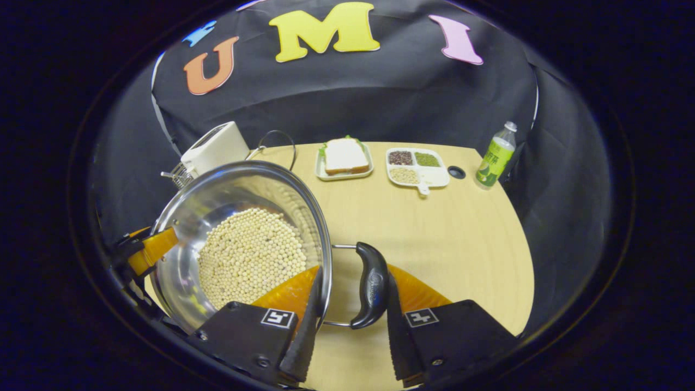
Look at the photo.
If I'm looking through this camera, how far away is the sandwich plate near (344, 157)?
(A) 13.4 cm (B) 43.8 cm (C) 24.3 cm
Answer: (B)
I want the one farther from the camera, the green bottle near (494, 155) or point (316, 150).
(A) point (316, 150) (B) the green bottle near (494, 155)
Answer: (A)
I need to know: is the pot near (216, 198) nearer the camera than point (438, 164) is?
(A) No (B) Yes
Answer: (B)
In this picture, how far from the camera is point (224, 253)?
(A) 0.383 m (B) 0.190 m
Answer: (B)
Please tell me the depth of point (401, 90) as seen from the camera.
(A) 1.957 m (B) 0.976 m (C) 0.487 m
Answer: (C)
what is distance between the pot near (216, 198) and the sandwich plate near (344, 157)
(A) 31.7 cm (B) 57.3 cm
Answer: (A)
